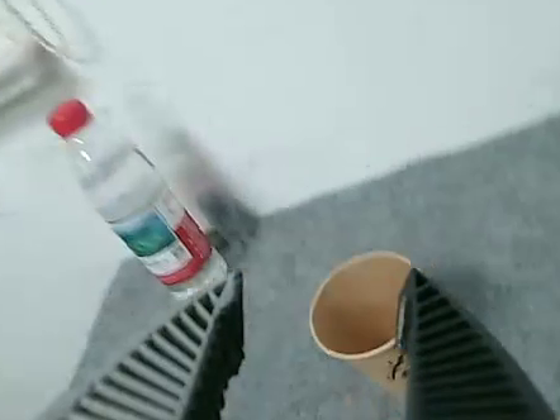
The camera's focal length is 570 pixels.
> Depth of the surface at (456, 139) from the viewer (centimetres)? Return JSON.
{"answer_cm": 53.8}
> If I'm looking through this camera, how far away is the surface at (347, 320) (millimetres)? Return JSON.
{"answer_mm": 375}
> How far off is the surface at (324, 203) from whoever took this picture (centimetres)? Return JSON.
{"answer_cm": 51.8}
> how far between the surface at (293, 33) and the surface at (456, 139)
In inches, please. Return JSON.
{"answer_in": 7.3}
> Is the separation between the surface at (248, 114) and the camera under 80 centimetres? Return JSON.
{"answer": true}
